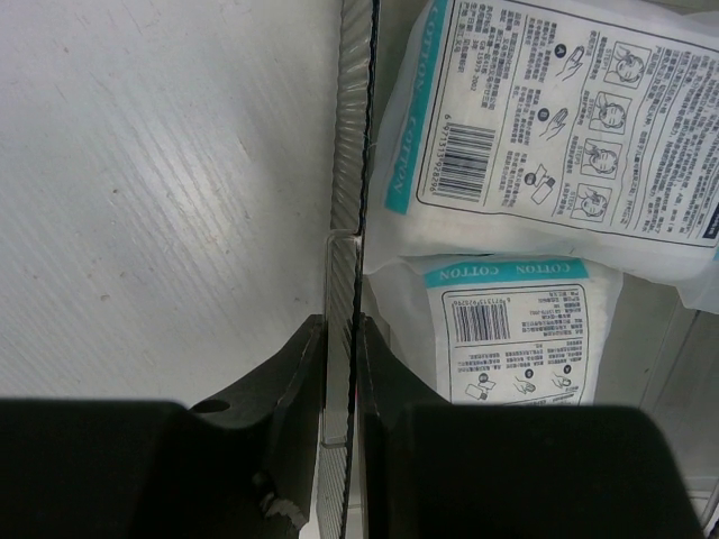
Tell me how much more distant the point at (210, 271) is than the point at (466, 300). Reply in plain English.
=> The additional distance from the camera to the point at (210, 271), beyond the point at (466, 300), is 29 mm.
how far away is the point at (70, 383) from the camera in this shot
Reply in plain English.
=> Looking through the camera, the point at (70, 383) is about 175 mm away.
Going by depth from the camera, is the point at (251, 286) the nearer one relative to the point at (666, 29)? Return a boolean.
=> False
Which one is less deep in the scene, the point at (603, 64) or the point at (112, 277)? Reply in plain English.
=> Between the point at (603, 64) and the point at (112, 277), the lens is nearest to the point at (603, 64).
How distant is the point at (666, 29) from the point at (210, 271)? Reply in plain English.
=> Taking depth into account, the point at (210, 271) and the point at (666, 29) are 158 mm apart.
